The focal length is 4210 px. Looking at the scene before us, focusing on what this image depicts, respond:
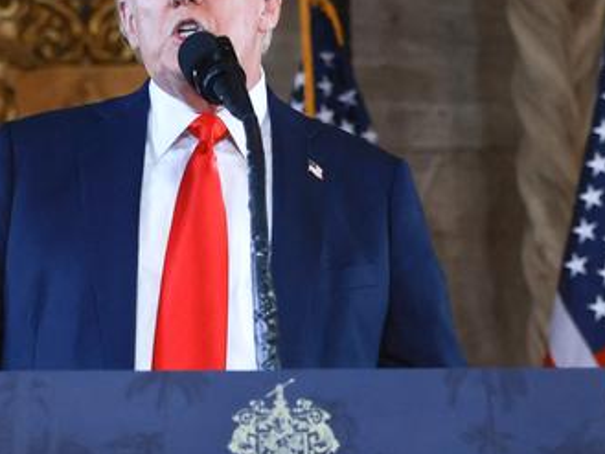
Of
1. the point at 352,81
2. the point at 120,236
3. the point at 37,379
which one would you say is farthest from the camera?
the point at 352,81

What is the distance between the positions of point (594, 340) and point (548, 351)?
0.68 feet

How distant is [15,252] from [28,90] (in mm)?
7567

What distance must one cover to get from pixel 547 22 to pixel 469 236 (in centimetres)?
86

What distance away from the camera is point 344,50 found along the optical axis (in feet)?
41.1

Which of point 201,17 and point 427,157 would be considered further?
point 427,157

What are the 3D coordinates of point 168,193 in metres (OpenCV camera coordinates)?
(-0.18, -0.05, 5.78)

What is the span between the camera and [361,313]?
5648 mm

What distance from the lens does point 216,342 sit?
5.46 metres

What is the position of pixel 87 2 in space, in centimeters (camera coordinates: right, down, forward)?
(-69, -72, 1346)

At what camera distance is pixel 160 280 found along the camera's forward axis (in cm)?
559

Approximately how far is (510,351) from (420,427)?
30.6 feet

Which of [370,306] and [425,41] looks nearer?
[370,306]

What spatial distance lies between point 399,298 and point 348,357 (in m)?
0.29

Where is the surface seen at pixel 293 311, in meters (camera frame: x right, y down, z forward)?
(-0.01, 0.11, 5.52)

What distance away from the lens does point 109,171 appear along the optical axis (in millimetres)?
5765

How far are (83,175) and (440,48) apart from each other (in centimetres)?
791

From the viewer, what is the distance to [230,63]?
492 centimetres

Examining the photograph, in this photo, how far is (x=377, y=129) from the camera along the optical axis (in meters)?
13.5

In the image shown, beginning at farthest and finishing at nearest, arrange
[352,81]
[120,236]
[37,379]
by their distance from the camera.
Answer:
1. [352,81]
2. [120,236]
3. [37,379]

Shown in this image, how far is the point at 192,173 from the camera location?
18.7 ft

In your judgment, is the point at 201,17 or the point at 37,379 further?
the point at 201,17

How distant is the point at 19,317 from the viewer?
5626mm
